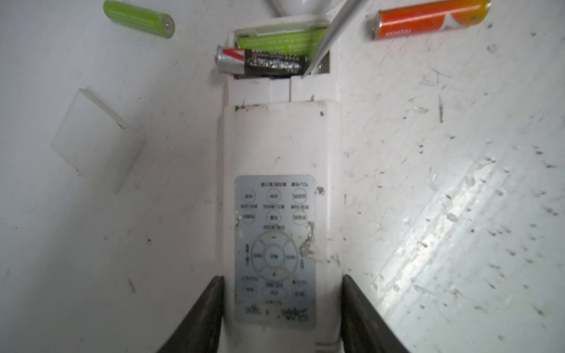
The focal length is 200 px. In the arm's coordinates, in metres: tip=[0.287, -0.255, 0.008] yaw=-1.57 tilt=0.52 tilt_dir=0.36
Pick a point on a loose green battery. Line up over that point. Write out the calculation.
Loose green battery: pixel (139, 18)
Going straight down, the gripper lands at: (279, 286)
Gap right in the picture ≈ -0.080 m
Gap up in the picture ≈ 0.132 m
Picture right, in the arm's axes = (cos(yaw), sin(yaw)) = (cos(-1.57), sin(-1.57)) = (0.001, -1.000)
Picture up, in the arm's axes = (-sin(yaw), cos(yaw)) = (1.000, 0.001)
Move = gap right × picture right + gap up × picture up = -0.080 × (0.001, -1.000) + 0.132 × (1.000, 0.001) = (0.132, 0.080) m
Target = tip + move = (0.287, -0.255) + (0.132, 0.080) = (0.419, -0.175) m
Length of the move = √(0.132² + 0.080²) = 0.154 m
Already lined up (within 0.02 m)? 0.154 ≥ 0.02, so no
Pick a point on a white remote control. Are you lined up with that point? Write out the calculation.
White remote control: pixel (281, 137)
Going straight down, the gripper lands at: (279, 286)
Gap right in the picture ≈ 0.003 m
Gap up in the picture ≈ 0.064 m
Picture right, in the arm's axes = (cos(yaw), sin(yaw)) = (cos(-1.57), sin(-1.57)) = (0.001, -1.000)
Picture up, in the arm's axes = (-sin(yaw), cos(yaw)) = (1.000, 0.001)
Move = gap right × picture right + gap up × picture up = 0.003 × (0.001, -1.000) + 0.064 × (1.000, 0.001) = (0.064, -0.003) m
Target = tip + move = (0.287, -0.255) + (0.064, -0.003) = (0.351, -0.258) m
Length of the move = √(0.064² + (-0.003)²) = 0.064 m
Lined up (within 0.02 m)? 0.064 ≥ 0.02, so no
